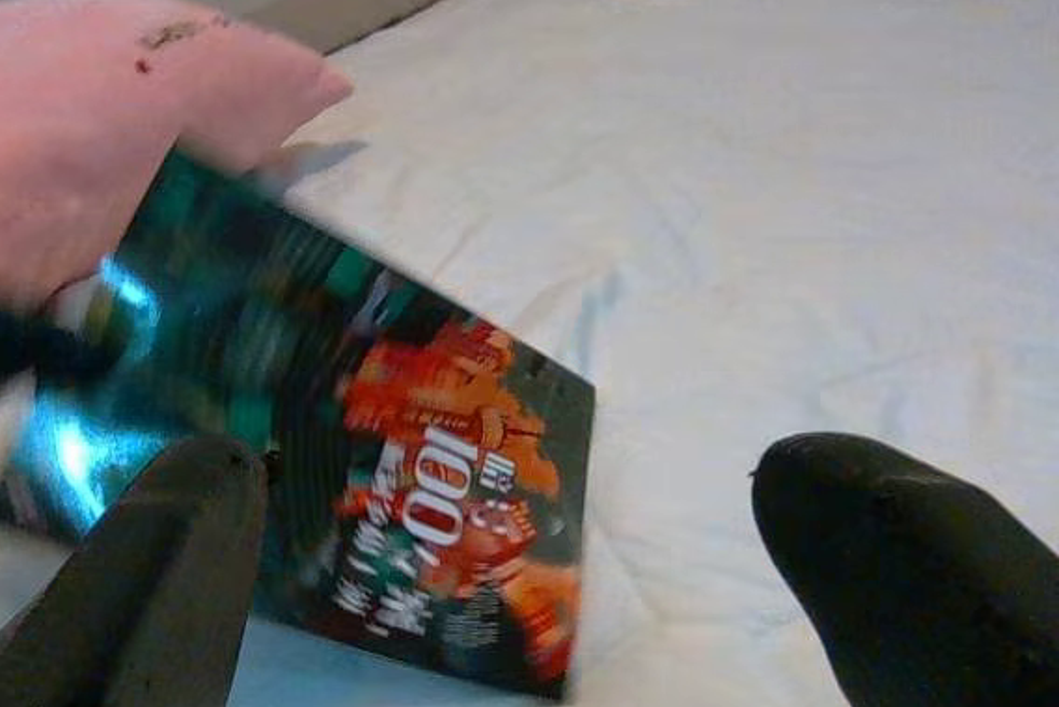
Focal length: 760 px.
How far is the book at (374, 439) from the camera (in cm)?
24.9
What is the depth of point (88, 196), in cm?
43.2
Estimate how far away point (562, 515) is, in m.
0.270
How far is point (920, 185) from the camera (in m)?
0.464
